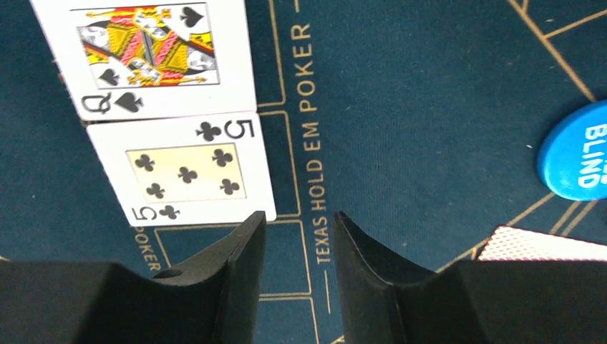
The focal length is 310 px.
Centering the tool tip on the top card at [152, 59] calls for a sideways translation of 6.5 centimeters to the left.
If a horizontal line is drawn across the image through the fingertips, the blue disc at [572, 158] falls above it.
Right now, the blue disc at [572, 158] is 12.9 centimeters from the gripper tips.
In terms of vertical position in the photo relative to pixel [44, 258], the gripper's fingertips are further up.
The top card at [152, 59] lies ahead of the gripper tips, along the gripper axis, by 4.4 centimeters.
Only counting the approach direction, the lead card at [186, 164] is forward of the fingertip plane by 2.5 centimeters.
